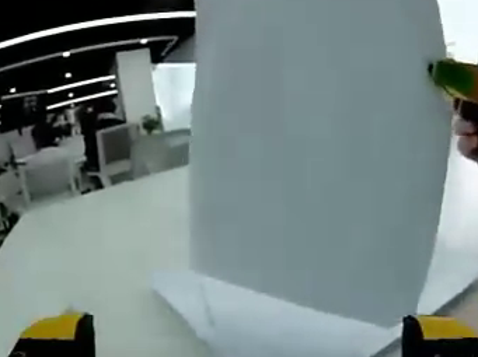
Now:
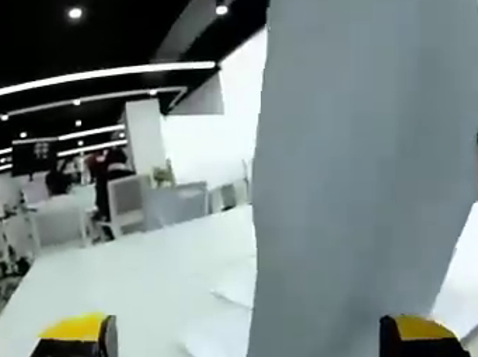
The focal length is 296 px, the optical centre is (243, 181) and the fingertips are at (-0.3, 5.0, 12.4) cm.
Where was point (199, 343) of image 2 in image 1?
[176, 293]
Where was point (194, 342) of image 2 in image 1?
[170, 291]
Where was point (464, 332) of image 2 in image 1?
[450, 296]
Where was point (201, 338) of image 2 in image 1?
[178, 288]
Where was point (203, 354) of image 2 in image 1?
[182, 305]
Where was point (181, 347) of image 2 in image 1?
[157, 295]
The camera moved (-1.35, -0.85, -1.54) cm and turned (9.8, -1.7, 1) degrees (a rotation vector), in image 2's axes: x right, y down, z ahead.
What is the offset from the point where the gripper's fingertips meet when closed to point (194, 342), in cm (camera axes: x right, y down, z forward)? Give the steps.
Same point in image 1: (170, 291)
Lens distortion: too large to triangulate
Depth by eye ~ 33.0 cm
Right of the camera ~ -6.2 cm
Down from the camera ~ 20.2 cm
Offset = (right, down, depth) - fingertips = (-6.2, 20.2, 33.0) - (-0.3, 5.0, 12.4) = (-5.9, 15.2, 20.6) cm
Between the fingers? no
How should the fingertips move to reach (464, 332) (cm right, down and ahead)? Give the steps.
Same point in image 1: (450, 296)
Lens distortion: too large to triangulate
Depth by eye ~ 21.1 cm
Right of the camera ~ 22.9 cm
Down from the camera ~ 15.6 cm
Offset = (right, down, depth) - fingertips = (22.9, 15.6, 21.1) - (-0.3, 5.0, 12.4) = (23.2, 10.6, 8.7) cm
Between the fingers? no
